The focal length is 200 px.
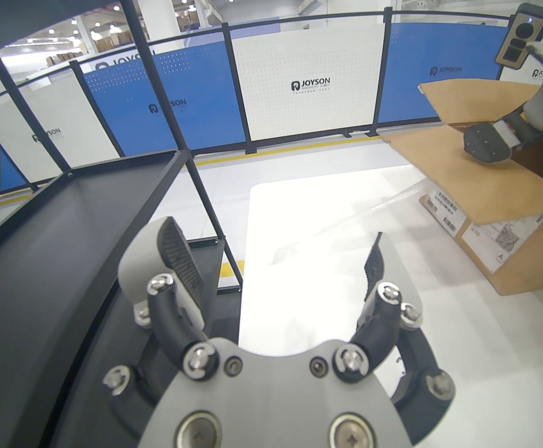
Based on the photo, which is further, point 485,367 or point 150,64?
point 150,64

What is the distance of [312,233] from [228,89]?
86.07 inches

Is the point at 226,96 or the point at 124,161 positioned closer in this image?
the point at 124,161

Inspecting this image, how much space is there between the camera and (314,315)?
28.8 cm

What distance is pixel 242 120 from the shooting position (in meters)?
2.208

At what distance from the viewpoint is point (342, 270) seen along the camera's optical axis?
1.104 ft

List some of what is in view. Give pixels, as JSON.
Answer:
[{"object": "box", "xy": [487, 199]}]

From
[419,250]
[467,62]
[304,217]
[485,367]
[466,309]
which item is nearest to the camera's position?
[485,367]

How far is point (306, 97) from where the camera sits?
2119 millimetres

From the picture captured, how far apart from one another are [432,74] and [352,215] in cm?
272.1

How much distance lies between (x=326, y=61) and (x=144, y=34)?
2106 millimetres

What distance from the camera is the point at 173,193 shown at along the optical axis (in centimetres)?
190.5

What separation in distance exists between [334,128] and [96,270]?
2577 millimetres

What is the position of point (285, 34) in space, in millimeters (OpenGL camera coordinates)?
(69, 1735, -1765)

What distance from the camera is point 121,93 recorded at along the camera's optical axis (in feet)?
6.130

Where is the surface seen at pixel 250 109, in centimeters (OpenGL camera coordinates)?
(-29.1, 123.0, -214.4)

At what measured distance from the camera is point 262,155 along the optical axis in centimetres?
231.9

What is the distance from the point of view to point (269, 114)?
219.7cm
